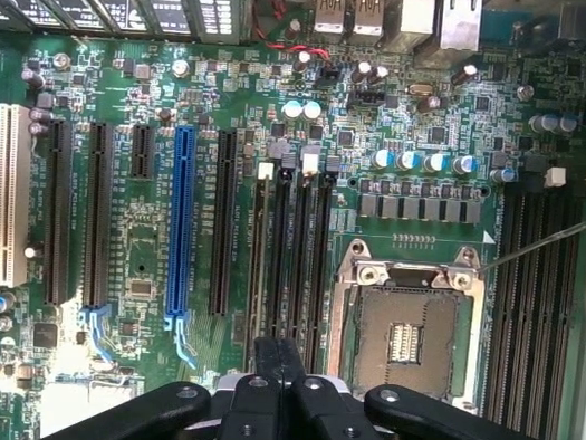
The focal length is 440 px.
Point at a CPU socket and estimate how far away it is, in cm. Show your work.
Location: (405, 325)
Endpoints: (330, 316), (480, 329)
Apparent span = √((480 − 330)² + (329 − 316)²) = 151 px
True span ≈ 7.8 cm
Distance from the camera = focal length × true span / apparent span = 440 × 7.8 / 151 = 22.7 cm
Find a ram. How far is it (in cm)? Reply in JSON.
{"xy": [252, 250], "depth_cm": 21.7}
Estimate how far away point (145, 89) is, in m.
0.213
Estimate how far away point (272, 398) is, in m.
0.104
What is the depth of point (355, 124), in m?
0.215
